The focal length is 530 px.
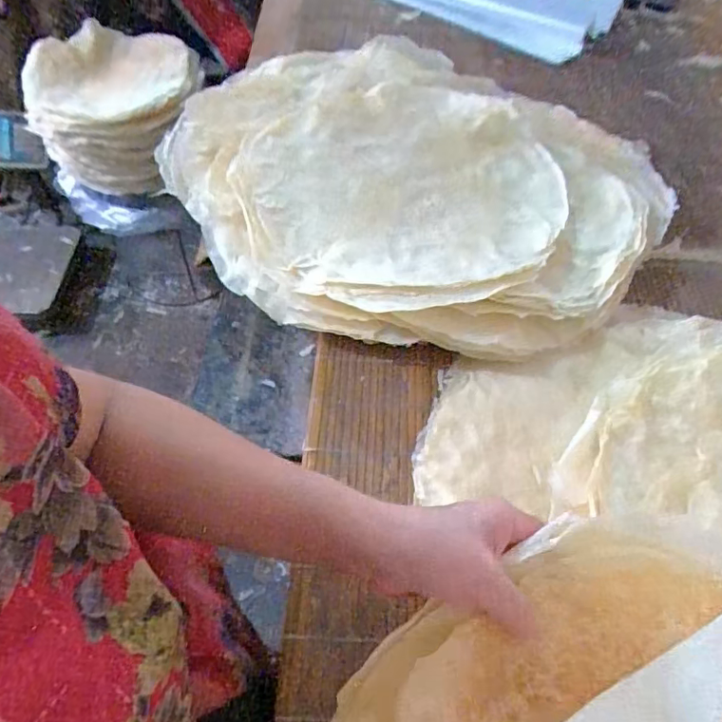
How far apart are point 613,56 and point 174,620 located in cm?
103.1

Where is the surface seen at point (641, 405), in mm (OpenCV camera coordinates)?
(254, 40, 480)

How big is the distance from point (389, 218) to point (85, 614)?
46.0 centimetres

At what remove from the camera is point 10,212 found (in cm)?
169.4

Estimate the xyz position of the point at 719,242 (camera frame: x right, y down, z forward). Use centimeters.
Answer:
(42.7, -14.1, 63.3)

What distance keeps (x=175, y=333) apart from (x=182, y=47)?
0.75m

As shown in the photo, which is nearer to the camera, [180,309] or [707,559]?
[707,559]

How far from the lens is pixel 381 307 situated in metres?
0.50

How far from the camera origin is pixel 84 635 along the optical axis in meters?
0.20

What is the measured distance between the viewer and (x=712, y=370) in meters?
0.49

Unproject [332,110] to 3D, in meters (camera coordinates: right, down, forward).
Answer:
(-0.036, -0.310, 0.659)

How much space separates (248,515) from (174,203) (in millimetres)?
1086

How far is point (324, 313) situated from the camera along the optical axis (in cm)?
51.3

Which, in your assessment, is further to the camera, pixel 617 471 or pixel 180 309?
pixel 180 309

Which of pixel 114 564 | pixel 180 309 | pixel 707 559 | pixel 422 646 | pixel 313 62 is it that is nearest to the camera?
pixel 114 564

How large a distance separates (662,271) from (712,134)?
338 millimetres

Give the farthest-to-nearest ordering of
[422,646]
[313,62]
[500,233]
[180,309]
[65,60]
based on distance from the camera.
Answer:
[180,309]
[65,60]
[313,62]
[500,233]
[422,646]

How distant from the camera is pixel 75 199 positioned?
129.0cm

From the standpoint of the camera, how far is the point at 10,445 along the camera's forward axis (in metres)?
0.20

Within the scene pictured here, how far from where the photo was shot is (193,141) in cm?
64.2

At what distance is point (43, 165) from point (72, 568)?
1497mm

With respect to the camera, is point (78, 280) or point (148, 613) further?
point (78, 280)

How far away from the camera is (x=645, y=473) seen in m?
0.44
